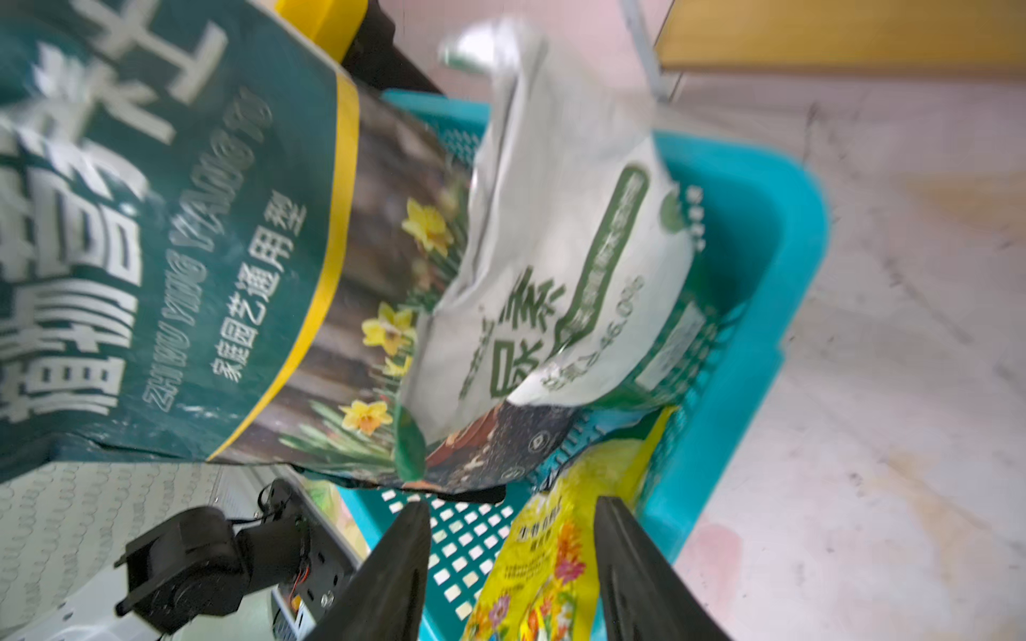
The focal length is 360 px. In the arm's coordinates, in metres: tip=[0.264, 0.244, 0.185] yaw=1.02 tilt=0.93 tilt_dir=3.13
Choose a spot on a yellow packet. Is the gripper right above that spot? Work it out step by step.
Yellow packet: pixel (539, 595)
Where the gripper would land: (610, 484)
Offset right in the picture ≈ -0.018 m
Offset up in the picture ≈ -0.032 m
Picture right, in the arm's axes = (cos(yaw), sin(yaw)) = (cos(1.02), sin(1.02)) = (0.523, 0.852)
Picture up, in the arm's axes = (-sin(yaw), cos(yaw)) = (-0.852, 0.523)
Move = offset right * picture right + offset up * picture up = -0.018 * (0.523, 0.852) + (-0.032) * (-0.852, 0.523) = (0.018, -0.032) m
Goal = tip + move = (0.264, 0.244) + (0.018, -0.032) = (0.282, 0.212) m
Distance to move = sqrt(0.018^2 + (-0.032)^2) = 0.037 m
Lined up (within 0.02 m)? 0.037 >= 0.02, so no
